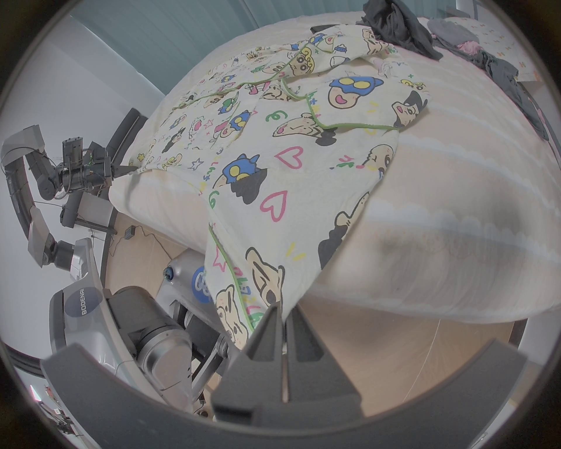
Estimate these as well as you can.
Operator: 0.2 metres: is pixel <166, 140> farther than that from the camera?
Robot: Yes.
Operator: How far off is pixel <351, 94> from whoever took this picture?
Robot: 12.5 centimetres.
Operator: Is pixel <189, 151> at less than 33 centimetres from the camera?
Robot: Yes.
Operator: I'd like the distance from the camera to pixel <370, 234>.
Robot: 10.4 centimetres.
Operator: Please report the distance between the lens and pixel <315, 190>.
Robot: 11.0 centimetres.
